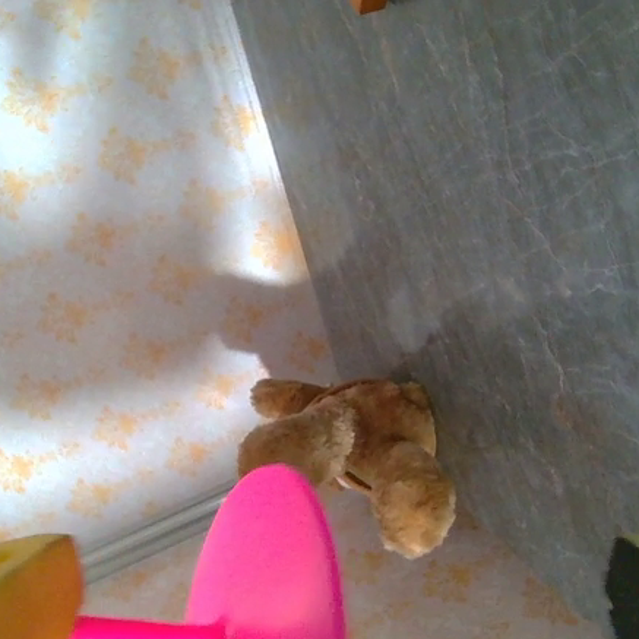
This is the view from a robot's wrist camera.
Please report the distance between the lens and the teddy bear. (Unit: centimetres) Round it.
47 cm
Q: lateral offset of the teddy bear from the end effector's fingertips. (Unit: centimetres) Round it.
right by 2 cm
